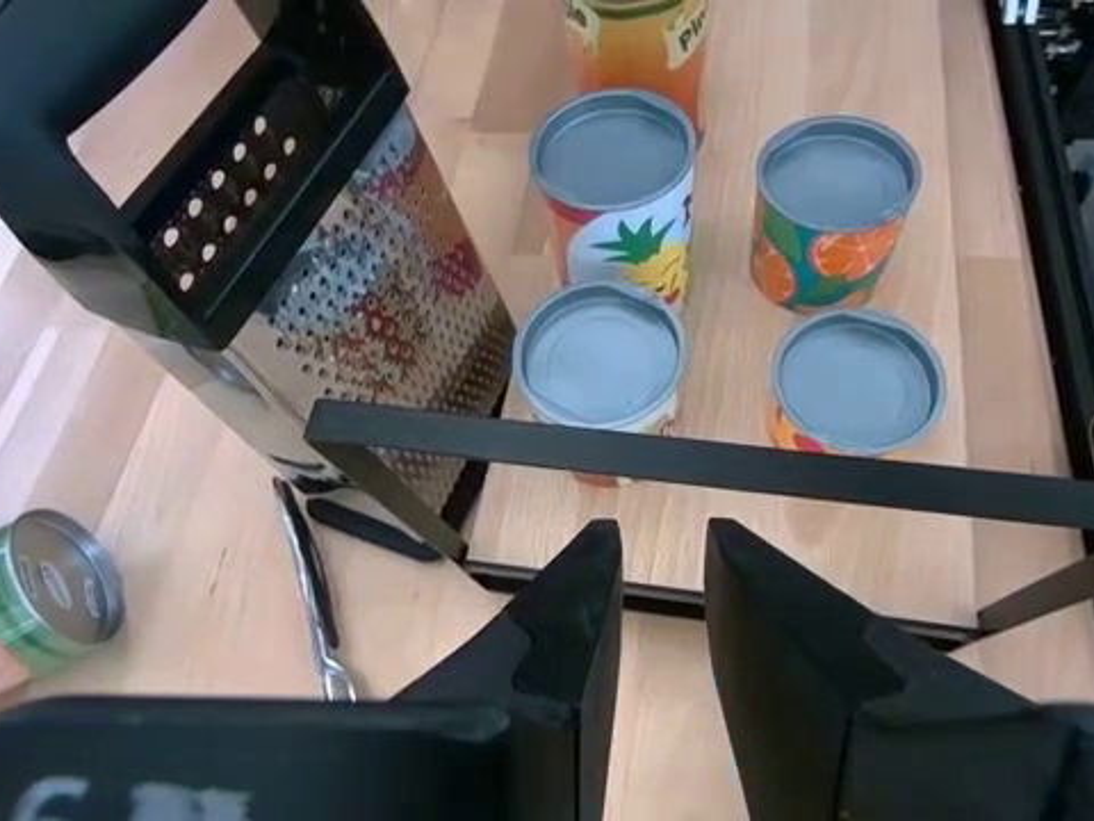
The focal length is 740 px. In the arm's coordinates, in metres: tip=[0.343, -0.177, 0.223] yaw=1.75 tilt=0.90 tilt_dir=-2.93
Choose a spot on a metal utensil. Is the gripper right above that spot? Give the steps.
Metal utensil: pixel (322, 623)
Where the gripper would land: (641, 755)
Error right in the image ≈ -0.141 m
Error up in the image ≈ 0.054 m
Image right, in the arm's axes = (cos(yaw), sin(yaw)) = (cos(1.75), sin(1.75)) = (-0.178, 0.984)
Image up, in the arm's axes = (-sin(yaw), cos(yaw)) = (-0.984, -0.178)
Move = error right × image right + error up × image up = -0.141 × (-0.178, 0.984) + 0.054 × (-0.984, -0.178) = (-0.028, -0.148) m
Target = tip + move = (0.343, -0.177) + (-0.028, -0.148) = (0.315, -0.325) m
Distance to move = √((-0.028)² + (-0.148)²) = 0.151 m
Lined up (within 0.02 m)? 0.151 ≥ 0.02, so no
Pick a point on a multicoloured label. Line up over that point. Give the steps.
Multicoloured label: pixel (814, 270)
Where the gripper would land: (641, 755)
Error right in the image ≈ 0.077 m
Error up in the image ≈ 0.172 m
Image right, in the arm's axes = (cos(yaw), sin(yaw)) = (cos(1.75), sin(1.75)) = (-0.178, 0.984)
Image up, in the arm's axes = (-sin(yaw), cos(yaw)) = (-0.984, -0.178)
Move = error right × image right + error up × image up = 0.077 × (-0.178, 0.984) + 0.172 × (-0.984, -0.178) = (-0.183, 0.045) m
Target = tip + move = (0.343, -0.177) + (-0.183, 0.045) = (0.160, -0.132) m
Distance to move = √((-0.183)² + 0.045²) = 0.188 m
Lined up before the move (within 0.02 m)? 0.188 ≥ 0.02, so no
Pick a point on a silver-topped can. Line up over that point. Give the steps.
Silver-topped can: pixel (600, 338)
Where the gripper would land: (641, 755)
Error right in the image ≈ -0.012 m
Error up in the image ≈ 0.133 m
Image right, in the arm's axes = (cos(yaw), sin(yaw)) = (cos(1.75), sin(1.75)) = (-0.178, 0.984)
Image up, in the arm's axes = (-sin(yaw), cos(yaw)) = (-0.984, -0.178)
Move = error right × image right + error up × image up = -0.012 × (-0.178, 0.984) + 0.133 × (-0.984, -0.178) = (-0.129, -0.035) m
Target = tip + move = (0.343, -0.177) + (-0.129, -0.035) = (0.214, -0.212) m
Distance to move = √((-0.129)² + (-0.035)²) = 0.134 m
Lined up before the move (within 0.02 m)? 0.134 ≥ 0.02, so no
